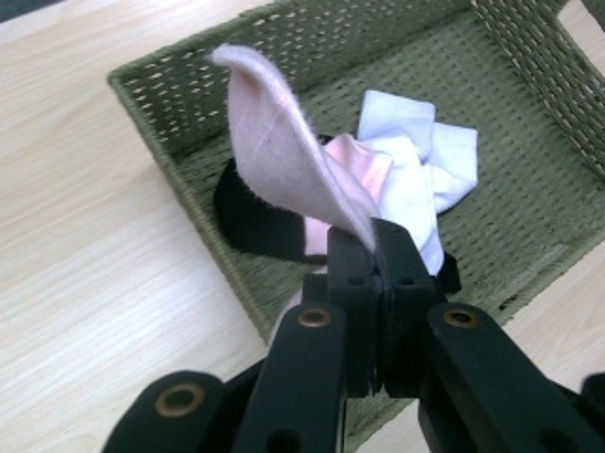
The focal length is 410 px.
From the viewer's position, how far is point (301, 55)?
0.35 metres

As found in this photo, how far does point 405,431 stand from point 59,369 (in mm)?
275

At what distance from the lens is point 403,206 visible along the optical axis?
1.122 feet

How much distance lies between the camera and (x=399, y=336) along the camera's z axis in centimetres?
8.0

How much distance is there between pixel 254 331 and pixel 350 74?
0.856ft

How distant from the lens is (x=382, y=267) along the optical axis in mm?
89

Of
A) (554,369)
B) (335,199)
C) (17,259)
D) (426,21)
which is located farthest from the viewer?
(426,21)

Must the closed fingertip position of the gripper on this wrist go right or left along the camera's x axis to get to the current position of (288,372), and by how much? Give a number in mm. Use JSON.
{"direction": "left", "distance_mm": 18}

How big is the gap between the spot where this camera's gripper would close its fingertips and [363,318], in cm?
3.5

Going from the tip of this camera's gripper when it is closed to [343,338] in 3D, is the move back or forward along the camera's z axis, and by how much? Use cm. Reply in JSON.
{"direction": "back", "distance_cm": 4.6}

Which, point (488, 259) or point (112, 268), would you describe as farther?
point (488, 259)

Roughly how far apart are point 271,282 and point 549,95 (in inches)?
13.60

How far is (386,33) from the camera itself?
0.39 meters

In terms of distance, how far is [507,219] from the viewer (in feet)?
1.27

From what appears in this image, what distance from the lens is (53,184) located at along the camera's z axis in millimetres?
349

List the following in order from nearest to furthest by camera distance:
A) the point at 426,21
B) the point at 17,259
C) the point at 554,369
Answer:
the point at 17,259 → the point at 554,369 → the point at 426,21

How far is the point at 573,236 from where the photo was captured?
0.30 metres

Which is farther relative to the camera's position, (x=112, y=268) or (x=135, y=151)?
(x=135, y=151)

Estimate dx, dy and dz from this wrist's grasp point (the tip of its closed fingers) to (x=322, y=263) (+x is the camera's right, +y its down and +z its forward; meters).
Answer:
(0.001, 0.024, 0.236)

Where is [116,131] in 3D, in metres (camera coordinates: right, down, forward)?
(-0.162, -0.083, 0.366)

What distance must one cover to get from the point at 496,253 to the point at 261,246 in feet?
0.72

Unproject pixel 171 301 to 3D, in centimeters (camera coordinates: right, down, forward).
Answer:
(-10.5, 6.0, 33.7)

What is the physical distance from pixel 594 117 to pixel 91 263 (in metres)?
0.48

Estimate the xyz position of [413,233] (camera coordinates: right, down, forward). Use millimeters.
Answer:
(93, 6, 339)

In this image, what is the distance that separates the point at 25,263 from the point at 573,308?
1.583 ft

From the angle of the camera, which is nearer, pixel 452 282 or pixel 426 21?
pixel 452 282

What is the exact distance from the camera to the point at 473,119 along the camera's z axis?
41.1cm
